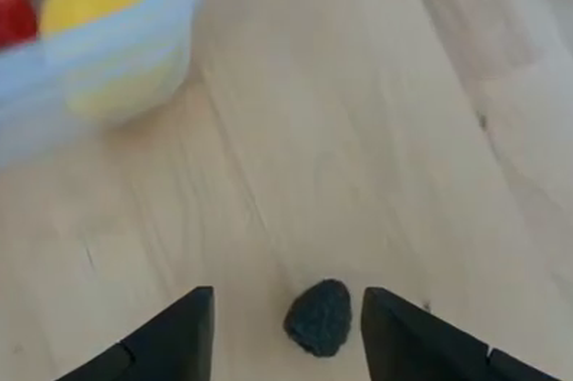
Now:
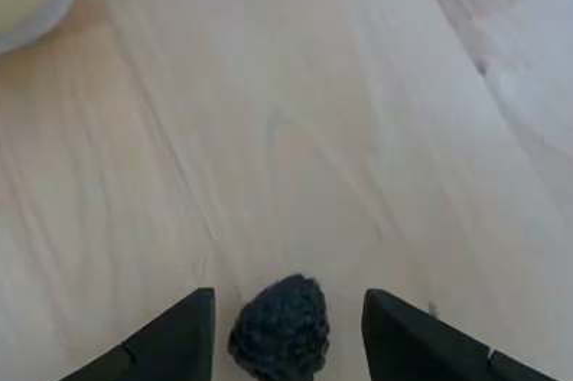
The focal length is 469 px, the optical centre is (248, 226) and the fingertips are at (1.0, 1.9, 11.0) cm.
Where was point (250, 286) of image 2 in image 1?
[299, 285]
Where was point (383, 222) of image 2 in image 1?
[397, 239]
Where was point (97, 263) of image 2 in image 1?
[194, 261]
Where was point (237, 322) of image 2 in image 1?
[290, 310]
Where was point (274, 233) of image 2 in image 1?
[318, 245]
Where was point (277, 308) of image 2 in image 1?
[318, 301]
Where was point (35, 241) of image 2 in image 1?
[152, 243]
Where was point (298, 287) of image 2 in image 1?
[330, 288]
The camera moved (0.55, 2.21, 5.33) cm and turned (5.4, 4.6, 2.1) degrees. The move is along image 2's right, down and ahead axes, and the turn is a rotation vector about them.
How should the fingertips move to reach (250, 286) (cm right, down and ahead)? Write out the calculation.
Match in image 1: (299, 285)
Lens distortion: small
Corrected for the turn = (299, 285) rotated by (-5.4, -4.6, -2.1) degrees = (265, 329)
Shift in y = 329 - 286 = 43 px
Pixels from centre = 329 - 226 = 103 px
Depth = (focal length * move down - pixels from centre * move ahead) / shift = (469 * 2.21 - 103 * 5.33) / 43 = (1036.49 - 548.99) / 43 = 487.5 / 43 = 11.3 cm
Right of the camera = (x - centre x) * depth / focal length = (250 - 248) * 11.3 / 469 = 0.0 cm
Down from the camera = (y - centre y) * depth / focal length = (286 - 226) * 11.3 / 469 = 1.4 cm
Offset = (right, down, depth) - fingertips = (0.0, 1.4, 11.3) - (1.0, 1.9, 11.0) = (-1.0, -0.5, 0.3) cm
Between the fingers? maybe
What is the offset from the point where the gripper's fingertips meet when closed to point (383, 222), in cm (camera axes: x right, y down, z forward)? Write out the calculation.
Match in image 1: (397, 239)
Lens distortion: small
Corrected for the turn = (397, 239) rotated by (-5.4, -4.6, -2.1) degrees = (358, 278)
Shift in y = 278 - 222 = 56 px
Pixels from centre = 278 - 226 = 52 px
Depth = (focal length * move down - pixels from centre * move ahead) / shift = (469 * 2.21 - 52 * 5.33) / 56 = (1036.49 - 277.16) / 56 = 759.33 / 56 = 13.6 cm
Right of the camera = (x - centre x) * depth / focal length = (383 - 248) * 13.6 / 469 = 3.9 cm
Down from the camera = (y - centre y) * depth / focal length = (222 - 226) * 13.6 / 469 = -0.1 cm
Offset = (right, down, depth) - fingertips = (3.9, -0.1, 13.6) - (1.0, 1.9, 11.0) = (2.9, -2.0, 2.6) cm
Between the fingers? no
